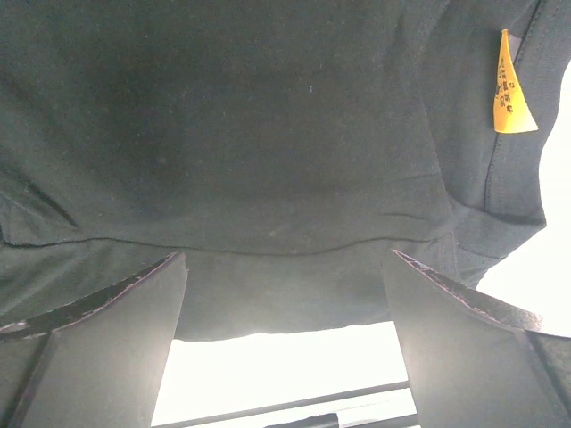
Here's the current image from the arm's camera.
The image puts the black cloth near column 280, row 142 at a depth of 0.166 m.
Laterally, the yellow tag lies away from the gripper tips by 0.105 m to the right.
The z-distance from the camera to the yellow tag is 0.159 m.
